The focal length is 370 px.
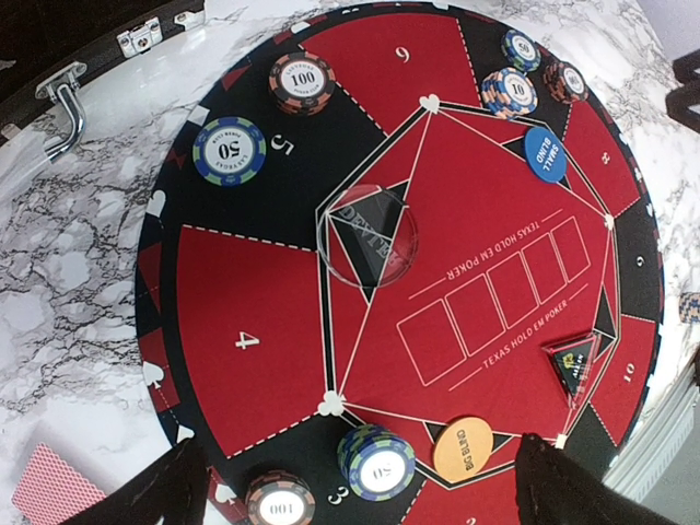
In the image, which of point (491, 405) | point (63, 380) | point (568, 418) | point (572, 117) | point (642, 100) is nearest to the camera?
point (63, 380)

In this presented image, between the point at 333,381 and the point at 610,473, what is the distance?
0.332 metres

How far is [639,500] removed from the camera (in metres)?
0.310

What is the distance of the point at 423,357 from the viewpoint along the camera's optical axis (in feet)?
0.739

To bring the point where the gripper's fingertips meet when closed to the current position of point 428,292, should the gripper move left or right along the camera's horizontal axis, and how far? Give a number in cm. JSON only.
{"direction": "right", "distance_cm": 4.4}

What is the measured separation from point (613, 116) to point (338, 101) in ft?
1.018

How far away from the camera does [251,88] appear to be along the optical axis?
0.667 ft

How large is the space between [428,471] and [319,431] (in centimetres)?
8.4

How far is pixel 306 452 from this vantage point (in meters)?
0.201

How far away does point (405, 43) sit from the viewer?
23.7 centimetres

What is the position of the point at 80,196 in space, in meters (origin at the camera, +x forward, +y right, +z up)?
(0.173, -0.163, 0.043)

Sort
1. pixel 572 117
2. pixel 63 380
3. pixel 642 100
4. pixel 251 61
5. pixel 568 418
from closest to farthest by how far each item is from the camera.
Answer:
pixel 63 380
pixel 251 61
pixel 568 418
pixel 572 117
pixel 642 100

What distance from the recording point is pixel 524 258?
0.831 feet

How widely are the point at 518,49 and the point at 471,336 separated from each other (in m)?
0.243

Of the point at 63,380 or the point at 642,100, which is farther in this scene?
the point at 642,100

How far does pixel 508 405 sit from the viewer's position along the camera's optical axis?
243 mm

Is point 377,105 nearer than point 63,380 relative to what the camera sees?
No

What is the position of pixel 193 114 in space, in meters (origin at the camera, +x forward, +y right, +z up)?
(0.193, -0.098, 0.093)

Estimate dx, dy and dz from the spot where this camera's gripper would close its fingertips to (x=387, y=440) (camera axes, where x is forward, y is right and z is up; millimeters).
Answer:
(95, 16, -41)

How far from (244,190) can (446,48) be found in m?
0.191

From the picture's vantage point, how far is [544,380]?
0.254 metres

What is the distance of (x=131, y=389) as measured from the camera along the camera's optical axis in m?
0.176

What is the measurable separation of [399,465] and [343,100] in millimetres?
224

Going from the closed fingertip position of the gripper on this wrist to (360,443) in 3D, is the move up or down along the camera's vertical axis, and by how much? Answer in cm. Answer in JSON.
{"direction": "down", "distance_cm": 4.2}

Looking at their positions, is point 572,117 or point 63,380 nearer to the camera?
point 63,380

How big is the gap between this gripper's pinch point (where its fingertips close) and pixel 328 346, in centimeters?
11.7

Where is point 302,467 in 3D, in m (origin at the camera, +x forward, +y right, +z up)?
(0.199, -0.033, -0.119)
